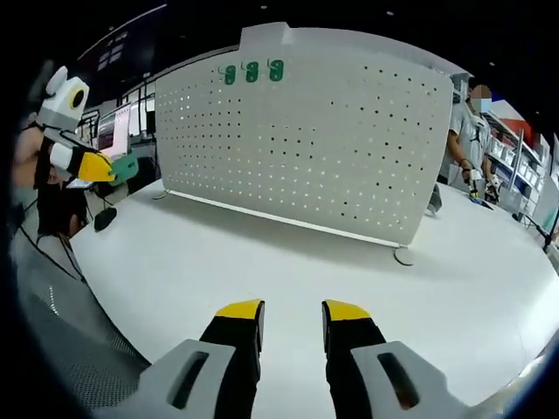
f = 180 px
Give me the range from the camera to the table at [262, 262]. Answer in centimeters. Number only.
30.3

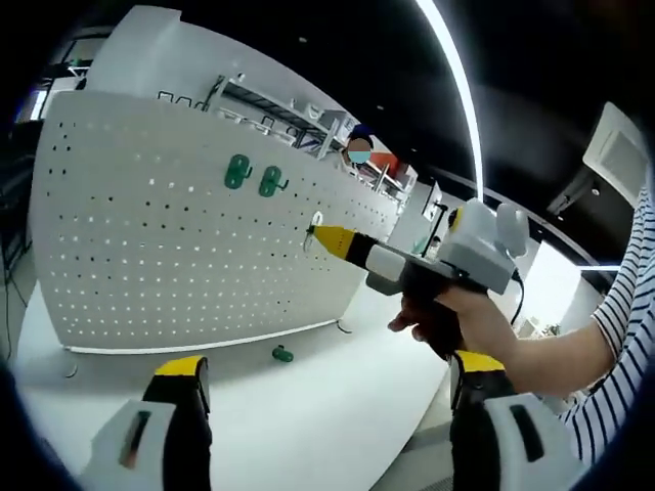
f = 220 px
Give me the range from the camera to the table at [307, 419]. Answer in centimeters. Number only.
28.5

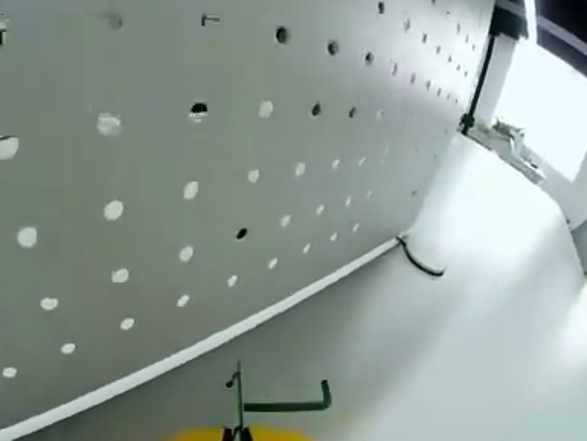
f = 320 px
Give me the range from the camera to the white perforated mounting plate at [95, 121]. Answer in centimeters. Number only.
6.5

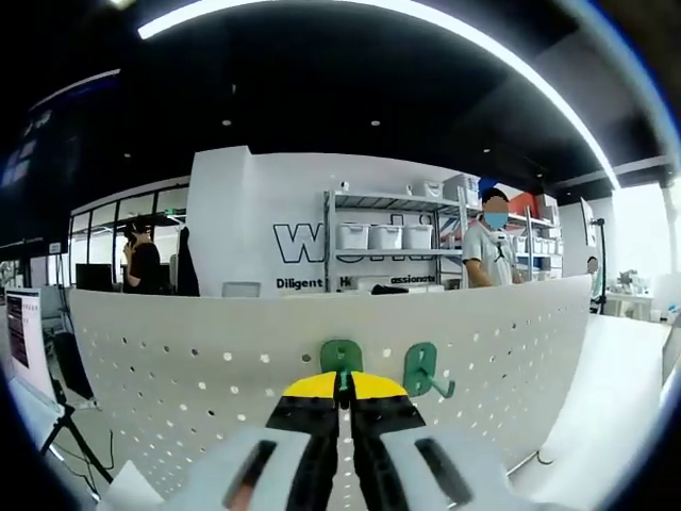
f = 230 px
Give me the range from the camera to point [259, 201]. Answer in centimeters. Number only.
252.6

